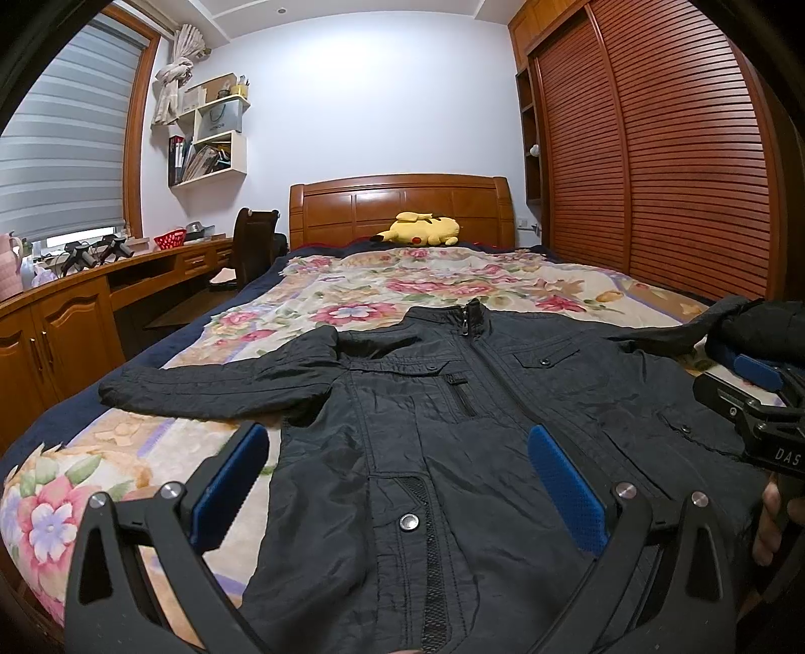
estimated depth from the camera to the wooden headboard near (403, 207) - 184.0 centimeters
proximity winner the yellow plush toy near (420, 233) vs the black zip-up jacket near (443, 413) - the black zip-up jacket
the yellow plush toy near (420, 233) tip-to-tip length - 39.8 centimeters
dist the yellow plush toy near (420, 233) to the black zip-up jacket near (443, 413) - 148.3 centimeters
